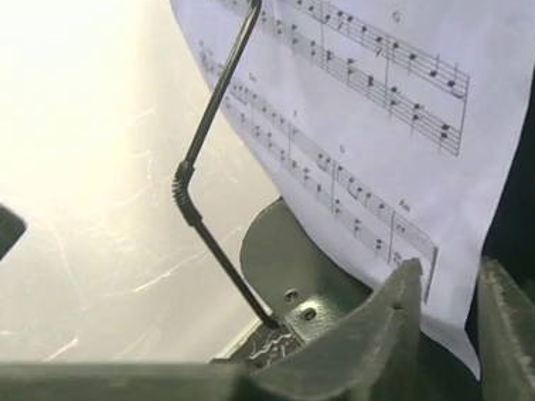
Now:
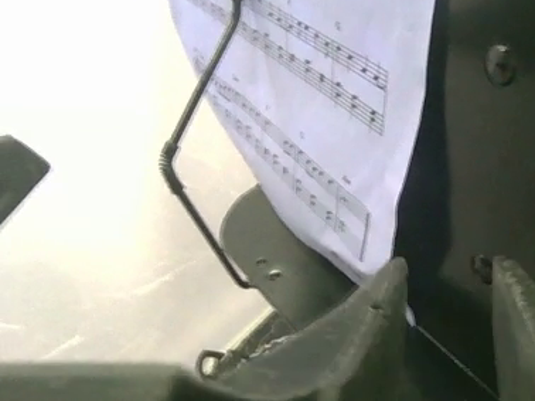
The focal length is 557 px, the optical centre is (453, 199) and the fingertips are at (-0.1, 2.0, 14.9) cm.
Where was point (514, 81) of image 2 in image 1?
out of view
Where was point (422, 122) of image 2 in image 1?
[521, 142]
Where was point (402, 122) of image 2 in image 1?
[490, 141]
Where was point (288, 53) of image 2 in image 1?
[323, 49]
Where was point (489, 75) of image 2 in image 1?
out of view
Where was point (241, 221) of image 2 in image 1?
[263, 244]
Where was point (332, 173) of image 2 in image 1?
[385, 196]
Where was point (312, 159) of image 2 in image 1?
[356, 177]
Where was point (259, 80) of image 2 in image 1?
[284, 80]
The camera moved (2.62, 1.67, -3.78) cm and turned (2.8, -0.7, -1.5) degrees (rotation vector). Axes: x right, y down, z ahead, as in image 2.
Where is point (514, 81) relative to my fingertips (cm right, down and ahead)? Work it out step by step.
Match in image 1: out of view, so can't triangulate
Estimated depth ≈ 13.5 cm
Right of the camera = (x - centre x) · depth / focal length = (514 - 453) · 13.5 / 557 = 1.5 cm
Down from the camera = (y - centre y) · depth / focal length = (81 - 199) · 13.5 / 557 = -2.9 cm
Offset = (right, down, depth) - fingertips = (1.5, -2.9, 13.5) - (-0.1, 2.0, 14.9) = (1.6, -4.9, -1.4) cm
Would closing now pinch that exact spot? no
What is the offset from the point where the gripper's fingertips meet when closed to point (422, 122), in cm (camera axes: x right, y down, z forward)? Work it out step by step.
Match in image 1: (521, 142)
Lens distortion: small
Corrected for the turn = (521, 142) rotated by (-2.8, 0.7, 1.5) degrees = (529, 171)
Disparity in x = 529 - 422 = 107 px
Pixels from centre = 529 - 453 = 76 px
Depth = (focal length · move right - pixels from centre · move ahead) / disparity = (557 · 2.62 - 76 · (-3.78)) / 107 = (1459.34 - (-287.28)) / 107 = 1746.62 / 107 = 16.3 cm
Right of the camera = (x - centre x) · depth / focal length = (422 - 453) · 16.3 / 557 = -0.9 cm
Down from the camera = (y - centre y) · depth / focal length = (122 - 199) · 16.3 / 557 = -2.3 cm
Offset = (right, down, depth) - fingertips = (-0.9, -2.3, 16.3) - (-0.1, 2.0, 14.9) = (-0.8, -4.3, 1.4) cm
Would closing now pinch that exact spot? no
